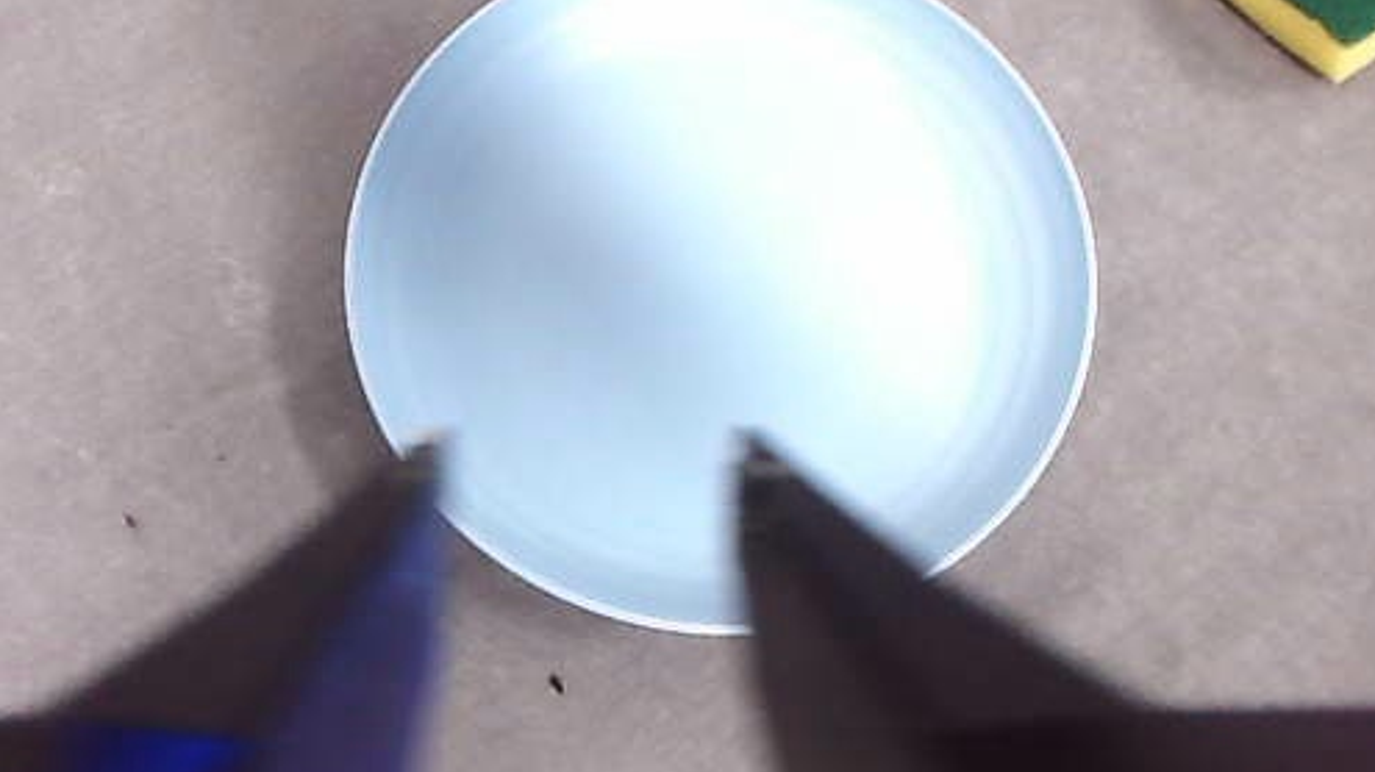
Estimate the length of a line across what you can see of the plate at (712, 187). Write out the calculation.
Real span: about 19.9 cm
Edges: (365, 382), (1069, 168)
Span in the image = sqrt((1069 - 365)^2 + (382 - 168)^2) = 736 px
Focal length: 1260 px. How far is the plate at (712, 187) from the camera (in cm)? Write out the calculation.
Distance = focal length * real span / span in the image = 1260 * 19.9 / 736 = 34.1 cm
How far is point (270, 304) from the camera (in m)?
0.37
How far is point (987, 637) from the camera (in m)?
0.09
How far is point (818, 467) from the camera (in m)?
0.34
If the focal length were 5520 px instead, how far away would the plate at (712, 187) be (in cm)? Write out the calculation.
Distance = focal length * real span / span in the image = 5520 * 19.9 / 736 = 149.2 cm
